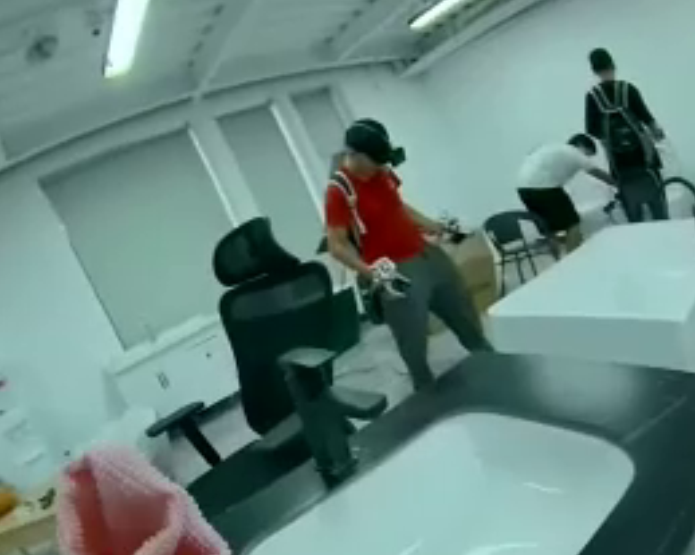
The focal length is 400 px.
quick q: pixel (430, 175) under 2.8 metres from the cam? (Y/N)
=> N
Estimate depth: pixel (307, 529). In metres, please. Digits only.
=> 0.461
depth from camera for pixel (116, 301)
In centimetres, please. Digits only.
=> 307.1
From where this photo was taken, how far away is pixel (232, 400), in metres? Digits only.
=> 3.194
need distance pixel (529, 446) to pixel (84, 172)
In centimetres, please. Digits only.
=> 372.2
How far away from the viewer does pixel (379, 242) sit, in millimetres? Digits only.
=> 2196
